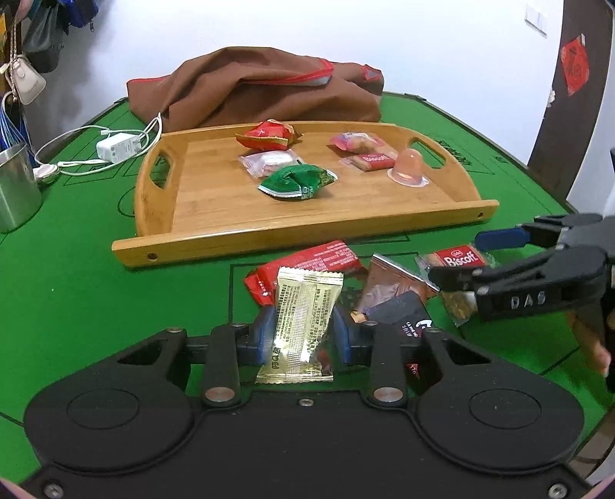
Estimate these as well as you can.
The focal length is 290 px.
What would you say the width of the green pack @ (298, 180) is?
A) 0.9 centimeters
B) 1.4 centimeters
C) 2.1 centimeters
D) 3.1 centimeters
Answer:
D
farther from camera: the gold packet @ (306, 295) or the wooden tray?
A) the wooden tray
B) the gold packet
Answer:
A
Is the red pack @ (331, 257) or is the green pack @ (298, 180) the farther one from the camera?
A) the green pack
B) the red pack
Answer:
A
